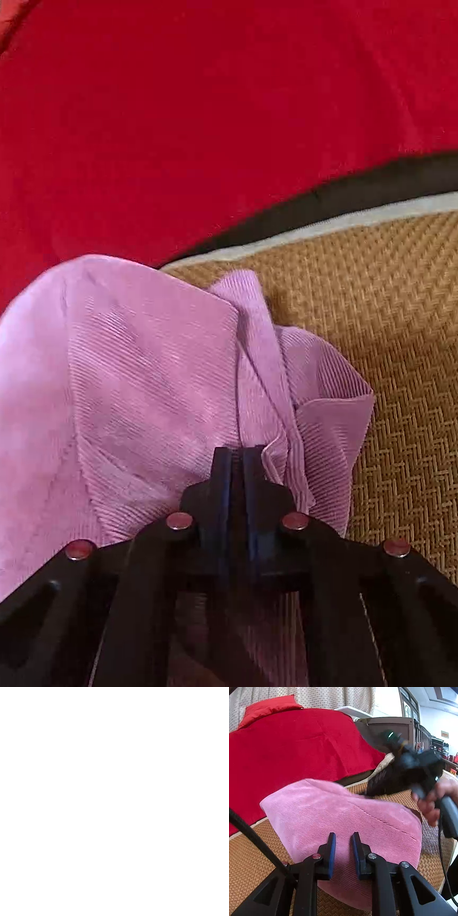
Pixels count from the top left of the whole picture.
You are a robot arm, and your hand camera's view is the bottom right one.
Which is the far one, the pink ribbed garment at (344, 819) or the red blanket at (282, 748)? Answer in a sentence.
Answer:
In this photo, of the pink ribbed garment at (344, 819) and the red blanket at (282, 748), the more distant one is the red blanket.
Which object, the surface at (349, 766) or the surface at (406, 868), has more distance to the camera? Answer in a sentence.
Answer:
Checking the surface at (349, 766) against the surface at (406, 868), the farther from the camera turns out to be the surface at (349, 766).
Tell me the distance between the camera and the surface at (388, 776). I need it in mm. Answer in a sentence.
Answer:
The camera is separated from the surface at (388, 776) by 110 mm.
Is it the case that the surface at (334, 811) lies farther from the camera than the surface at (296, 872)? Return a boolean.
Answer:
true
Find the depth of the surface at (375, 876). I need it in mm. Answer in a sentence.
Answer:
The distance from the camera to the surface at (375, 876) is 58 mm.
